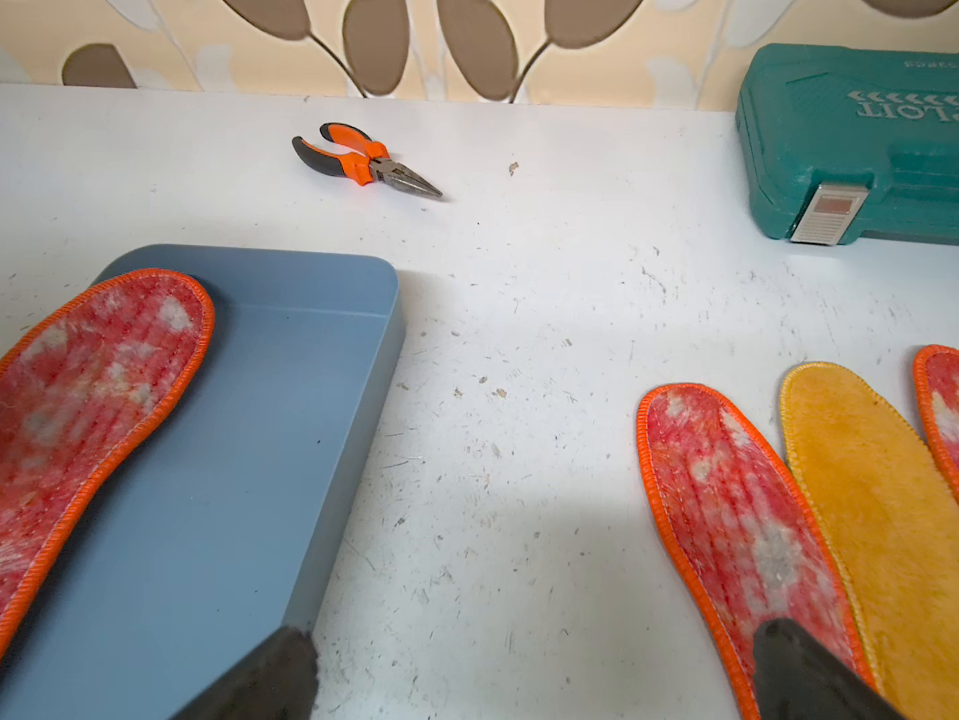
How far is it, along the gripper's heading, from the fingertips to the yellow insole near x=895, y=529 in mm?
110 mm.
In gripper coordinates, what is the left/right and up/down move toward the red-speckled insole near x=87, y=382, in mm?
Left 251 mm; down 20 mm.
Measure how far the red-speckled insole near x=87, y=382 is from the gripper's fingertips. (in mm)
303 mm.
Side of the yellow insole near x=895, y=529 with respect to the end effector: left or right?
Right.
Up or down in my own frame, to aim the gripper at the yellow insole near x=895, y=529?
Down.
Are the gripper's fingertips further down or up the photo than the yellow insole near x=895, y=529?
Down.
